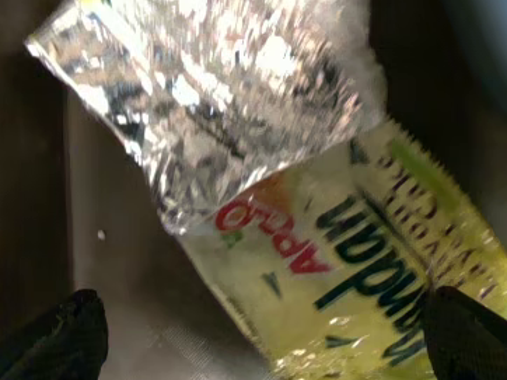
In a straight line, how far is the wrapper located at <203, 44> from the fingertips? No need to be exact.

Distance is 2 inches.

